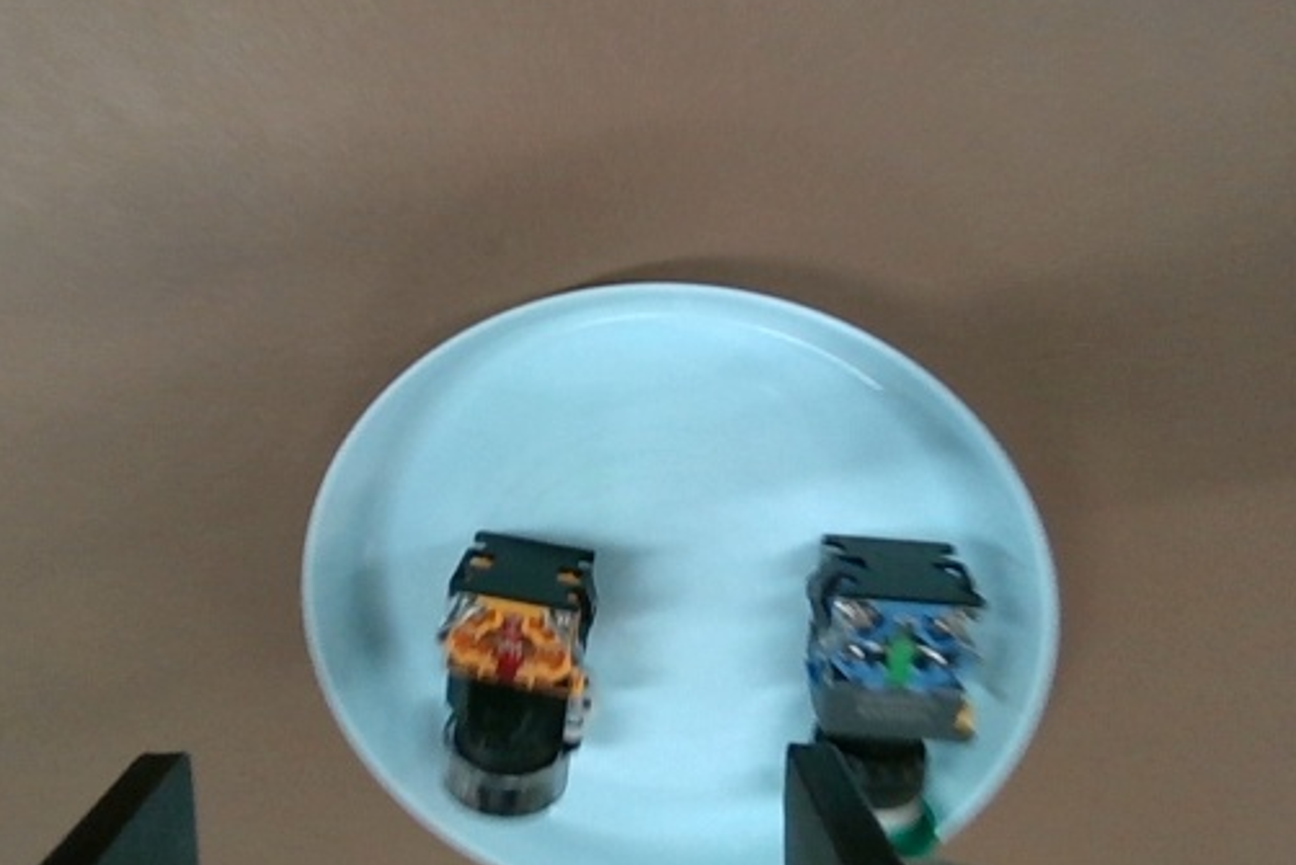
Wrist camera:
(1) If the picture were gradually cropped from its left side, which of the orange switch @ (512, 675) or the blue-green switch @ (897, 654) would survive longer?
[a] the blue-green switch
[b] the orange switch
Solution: [a]
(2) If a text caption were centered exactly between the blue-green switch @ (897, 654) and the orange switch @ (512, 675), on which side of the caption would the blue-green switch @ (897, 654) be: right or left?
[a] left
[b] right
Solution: [b]
